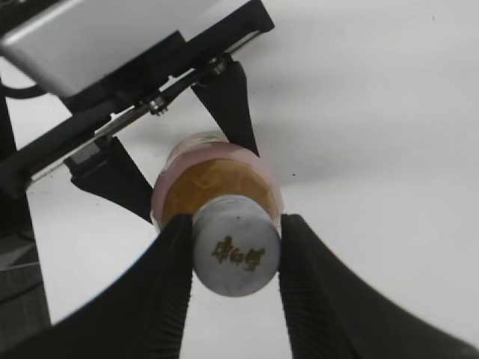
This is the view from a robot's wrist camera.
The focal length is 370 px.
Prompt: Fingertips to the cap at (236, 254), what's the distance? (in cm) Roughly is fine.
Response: I'd put it at 1 cm.

